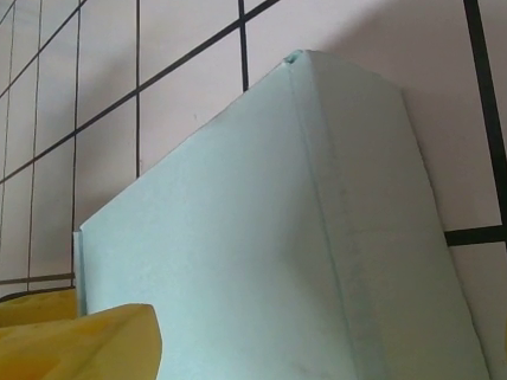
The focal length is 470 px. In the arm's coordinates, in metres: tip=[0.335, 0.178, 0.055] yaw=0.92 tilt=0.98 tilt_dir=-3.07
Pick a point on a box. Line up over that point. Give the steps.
Box: pixel (239, 256)
Where the gripper would land: (342, 323)
Offset right in the image ≈ -0.035 m
Offset up in the image ≈ 0.014 m
Image right, in the arm's axes = (cos(yaw), sin(yaw)) = (cos(0.92), sin(0.92)) = (0.606, 0.796)
Image up, in the arm's axes = (-sin(yaw), cos(yaw)) = (-0.796, 0.606)
Move = offset right * image right + offset up * image up = -0.035 * (0.606, 0.796) + 0.014 * (-0.796, 0.606) = (-0.032, -0.019) m
Target = tip + move = (0.335, 0.178) + (-0.032, -0.019) = (0.303, 0.159) m
Length of the move = sqrt((-0.032)^2 + (-0.019)^2) = 0.037 m
Lined up already (within 0.02 m)? 0.037 >= 0.02, so no
